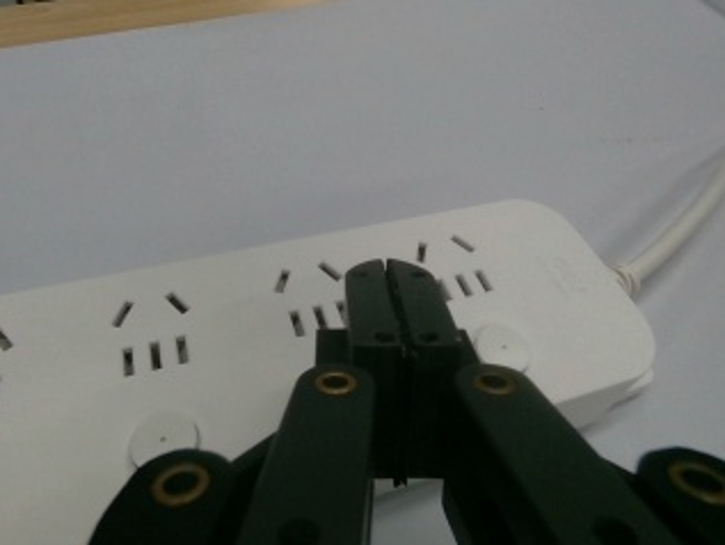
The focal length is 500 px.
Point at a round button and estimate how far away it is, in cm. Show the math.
Pixel: (168, 431)
Edges: (131, 445), (194, 424)
Span in the image = √((194 − 131)² + (445 − 424)²) = 66 px
True span ≈ 1.4 cm
Depth = focal length × true span ÷ span in the image = 500 × 1.4 ÷ 66 = 10.6 cm
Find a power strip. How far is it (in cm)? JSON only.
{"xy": [21, 392], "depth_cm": 11.2}
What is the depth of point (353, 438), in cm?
6.3
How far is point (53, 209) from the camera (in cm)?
19.0
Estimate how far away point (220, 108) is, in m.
0.23
